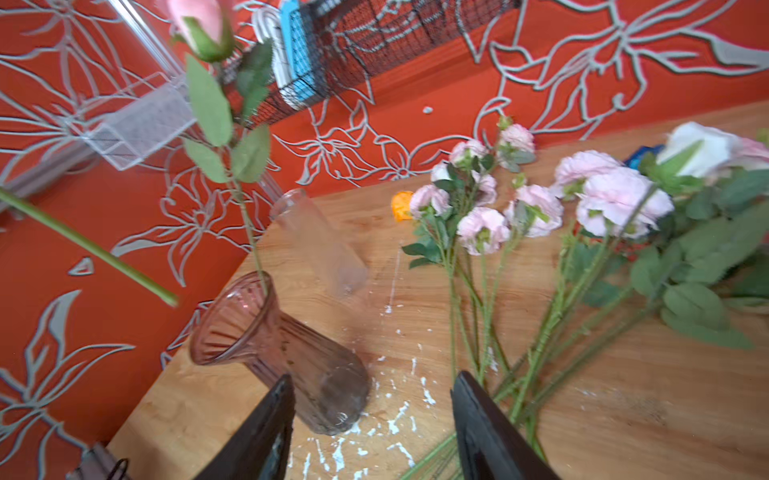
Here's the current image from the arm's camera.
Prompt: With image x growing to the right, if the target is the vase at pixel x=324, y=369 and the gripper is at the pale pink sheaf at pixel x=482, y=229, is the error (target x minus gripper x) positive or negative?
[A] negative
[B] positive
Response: A

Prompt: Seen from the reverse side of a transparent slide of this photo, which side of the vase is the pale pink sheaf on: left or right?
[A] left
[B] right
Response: A

